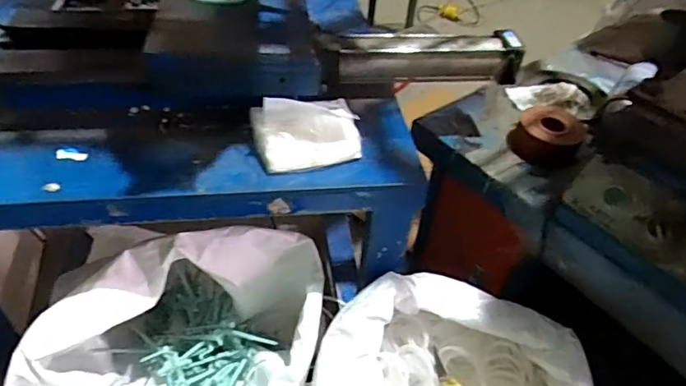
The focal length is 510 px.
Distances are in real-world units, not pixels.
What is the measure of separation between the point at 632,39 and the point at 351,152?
79.2 cm

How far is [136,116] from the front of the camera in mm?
656

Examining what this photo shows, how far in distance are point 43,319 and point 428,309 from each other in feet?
1.681

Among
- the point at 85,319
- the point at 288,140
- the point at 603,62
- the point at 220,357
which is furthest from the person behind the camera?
the point at 603,62

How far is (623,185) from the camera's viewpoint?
0.638 m

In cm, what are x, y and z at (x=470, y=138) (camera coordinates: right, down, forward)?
(20.6, -8.8, 82.3)

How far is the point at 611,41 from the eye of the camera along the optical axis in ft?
3.616

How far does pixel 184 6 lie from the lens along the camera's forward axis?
2.183ft

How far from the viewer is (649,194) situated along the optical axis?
2.061 feet

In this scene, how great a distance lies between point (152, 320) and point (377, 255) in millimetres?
533

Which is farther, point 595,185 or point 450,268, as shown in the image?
point 450,268

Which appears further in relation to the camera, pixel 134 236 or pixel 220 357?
pixel 134 236

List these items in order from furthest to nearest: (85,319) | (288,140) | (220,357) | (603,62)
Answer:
(603,62)
(220,357)
(85,319)
(288,140)

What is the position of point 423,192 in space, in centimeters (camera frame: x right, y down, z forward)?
(9.9, -0.1, 63.1)

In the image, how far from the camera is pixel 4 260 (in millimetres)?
1195

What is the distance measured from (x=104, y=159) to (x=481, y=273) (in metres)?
0.682

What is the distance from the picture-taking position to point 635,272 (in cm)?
62.0

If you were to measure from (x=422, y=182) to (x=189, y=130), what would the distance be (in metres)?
0.308

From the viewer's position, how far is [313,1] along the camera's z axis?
98.9 centimetres

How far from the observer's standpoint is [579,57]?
40.53 inches

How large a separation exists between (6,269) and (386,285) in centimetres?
96.4

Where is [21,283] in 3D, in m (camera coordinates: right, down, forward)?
(-0.743, 0.210, 1.183)

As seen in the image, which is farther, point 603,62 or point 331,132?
point 603,62
